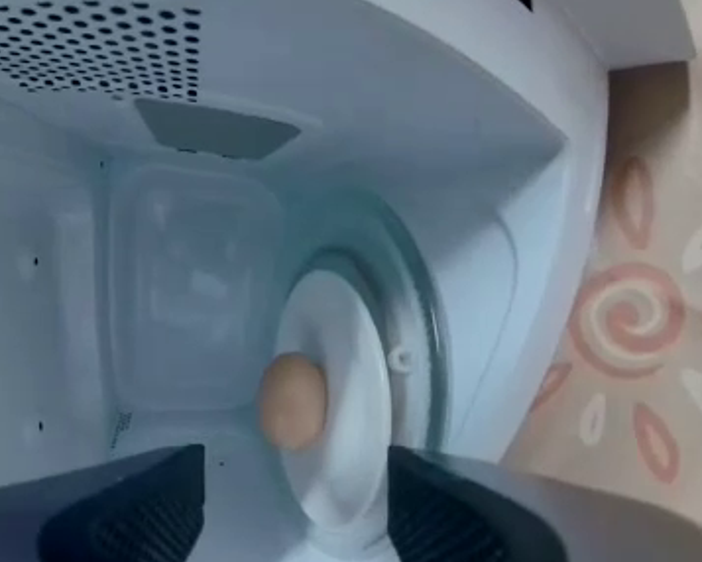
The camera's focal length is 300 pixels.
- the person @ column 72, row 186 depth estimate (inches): No person visible.
